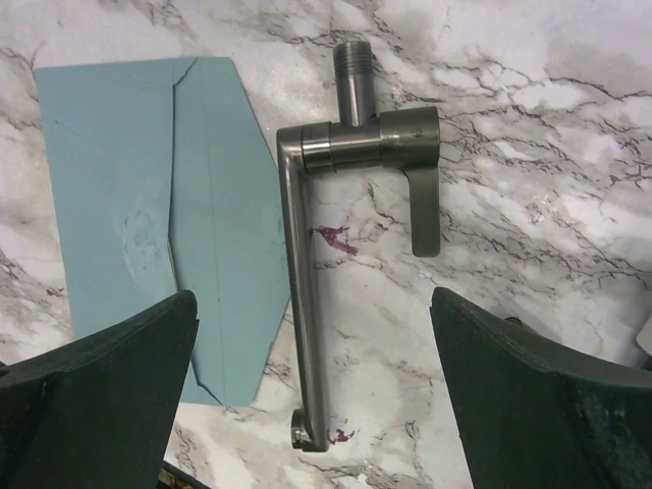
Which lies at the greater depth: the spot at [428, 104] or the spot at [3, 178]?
the spot at [3, 178]
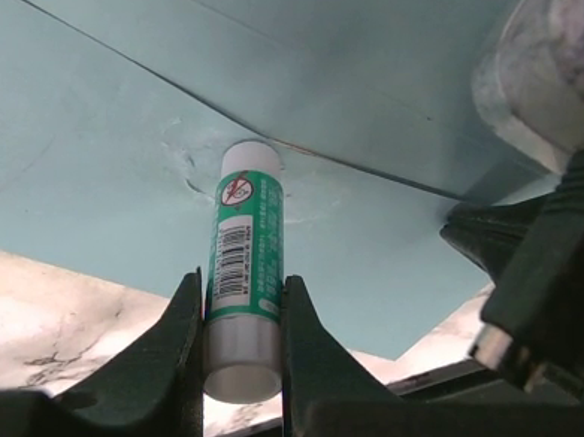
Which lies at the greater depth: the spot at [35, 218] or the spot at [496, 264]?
the spot at [35, 218]
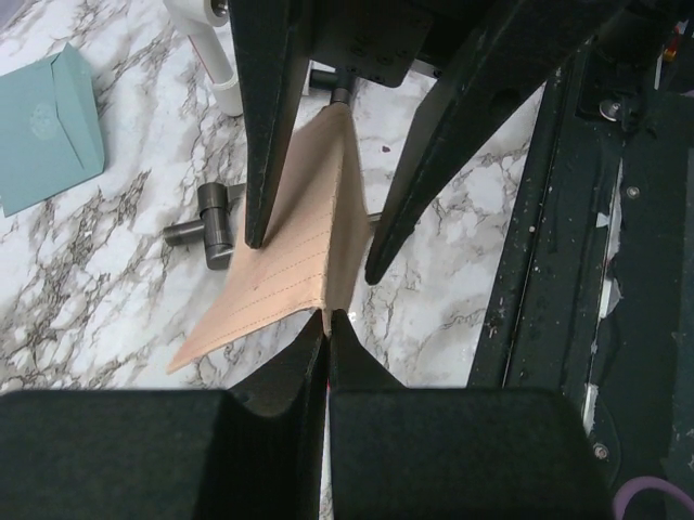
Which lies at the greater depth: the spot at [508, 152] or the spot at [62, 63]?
the spot at [62, 63]
